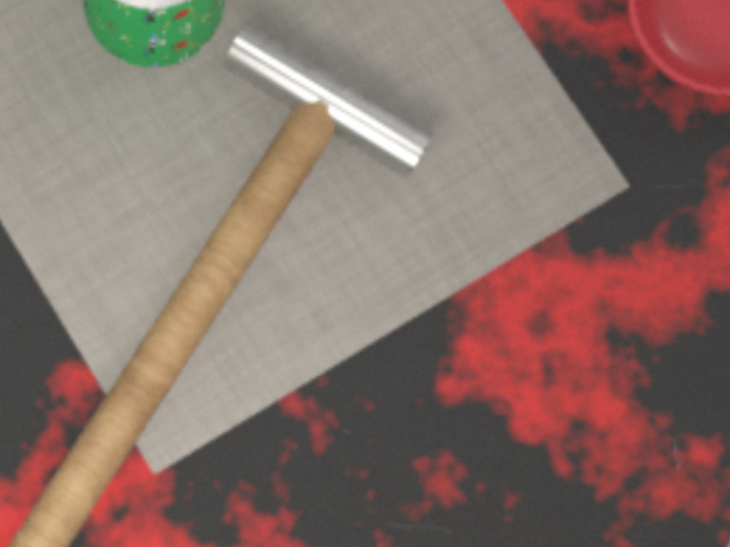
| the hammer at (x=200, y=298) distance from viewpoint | 103.0 centimeters. |
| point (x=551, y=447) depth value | 106.0 centimeters. |
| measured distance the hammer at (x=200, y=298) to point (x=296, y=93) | 11.6 centimeters. |
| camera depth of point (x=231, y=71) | 106.5 centimeters. |
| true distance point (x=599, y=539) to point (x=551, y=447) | 5.0 centimeters. |
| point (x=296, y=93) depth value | 105.6 centimeters. |
